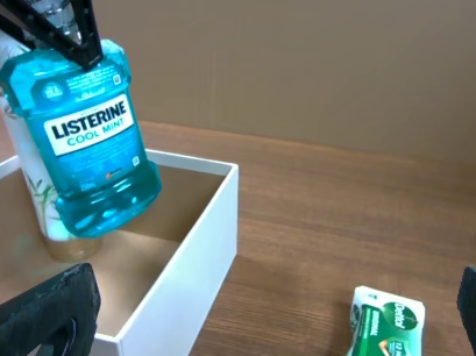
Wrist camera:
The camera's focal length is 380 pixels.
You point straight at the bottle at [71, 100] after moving 13.5cm left and 0.0cm up.
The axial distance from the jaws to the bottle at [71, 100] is 14.9cm.
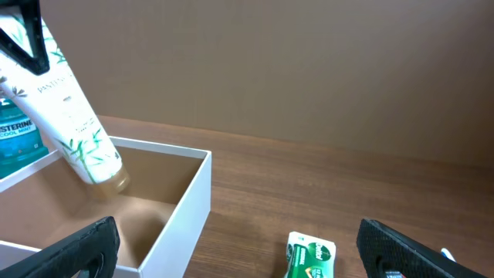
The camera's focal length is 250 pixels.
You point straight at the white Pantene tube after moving 18.9cm left and 1.0cm up.
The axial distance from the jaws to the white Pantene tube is 15.9cm.
